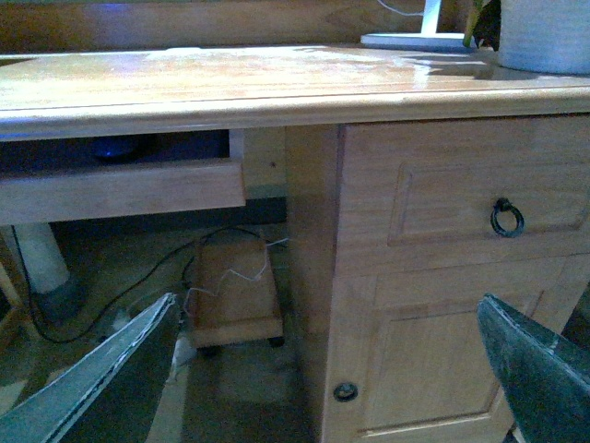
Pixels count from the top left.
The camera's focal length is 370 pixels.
Prompt: Straight-line distance, gripper fingertips to the mouse @ (121, 149)?
A. 0.304 metres B. 0.551 metres
Response: A

Prompt: How far does the arm still need to advance before the fingertips are even with the pull-out tray @ (121, 189)?
A. 0.049 metres B. 0.107 metres C. 0.023 metres D. 0.231 metres
Response: D

Prompt: How far to the left or right of where the gripper is pointing is the pull-out tray @ (121, 189)?
A. 0.169 metres to the right B. 0.169 metres to the left
Response: B

